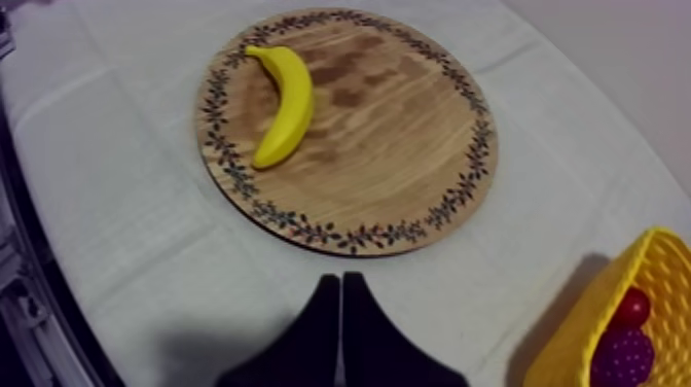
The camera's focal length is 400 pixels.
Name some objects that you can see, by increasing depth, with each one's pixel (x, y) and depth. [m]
- purple grape bunch: [624, 357]; 0.282 m
- red fruit: [634, 308]; 0.312 m
- yellow woven basket: [658, 264]; 0.313 m
- yellow banana: [292, 76]; 0.355 m
- round wooden board: [398, 150]; 0.378 m

